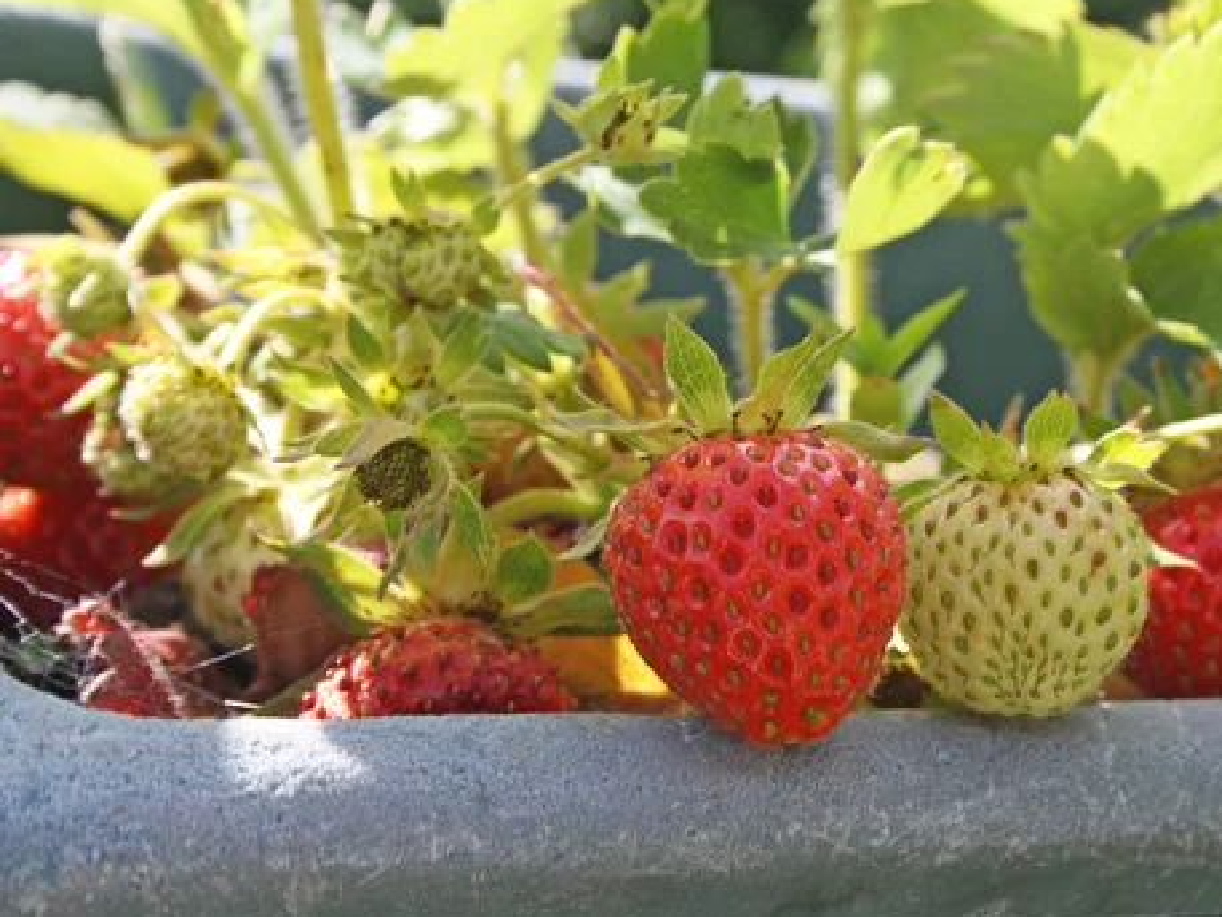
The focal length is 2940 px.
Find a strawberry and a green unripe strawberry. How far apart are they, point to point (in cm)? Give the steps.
Strawberry: pixel (758, 552), depth ≈ 30.2 cm
Green unripe strawberry: pixel (1025, 568), depth ≈ 31.3 cm
Difference across the image ≈ 2.8 cm
Depth difference = 31.3 - 30.2 = 1.1 cm
Total distance = √(difference across the image² + depth difference²) = √(2.8² + 1.1²) = 3.0 cm
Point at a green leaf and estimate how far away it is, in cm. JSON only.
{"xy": [1180, 129], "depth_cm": 37.1}
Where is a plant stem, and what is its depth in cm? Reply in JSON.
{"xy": [846, 169], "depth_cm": 42.2}
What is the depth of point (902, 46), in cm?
44.9
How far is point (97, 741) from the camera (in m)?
0.288
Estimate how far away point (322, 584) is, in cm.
33.8
